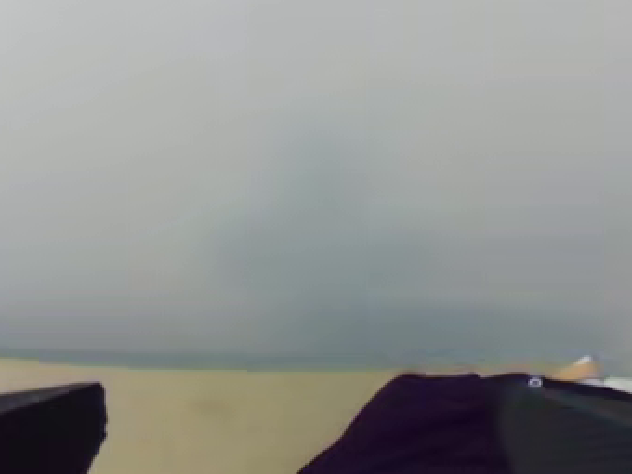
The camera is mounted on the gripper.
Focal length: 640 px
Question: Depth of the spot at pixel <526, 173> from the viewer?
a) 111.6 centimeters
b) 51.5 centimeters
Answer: b

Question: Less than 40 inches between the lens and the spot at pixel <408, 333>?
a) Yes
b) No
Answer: a

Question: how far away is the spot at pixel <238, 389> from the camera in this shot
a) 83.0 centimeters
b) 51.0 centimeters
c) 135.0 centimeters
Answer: b

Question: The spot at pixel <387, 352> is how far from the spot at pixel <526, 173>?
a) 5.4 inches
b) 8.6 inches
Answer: b

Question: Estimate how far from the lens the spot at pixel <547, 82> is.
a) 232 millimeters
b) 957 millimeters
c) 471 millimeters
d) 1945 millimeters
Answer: c

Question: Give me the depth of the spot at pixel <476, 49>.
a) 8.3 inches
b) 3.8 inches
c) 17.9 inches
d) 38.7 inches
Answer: c

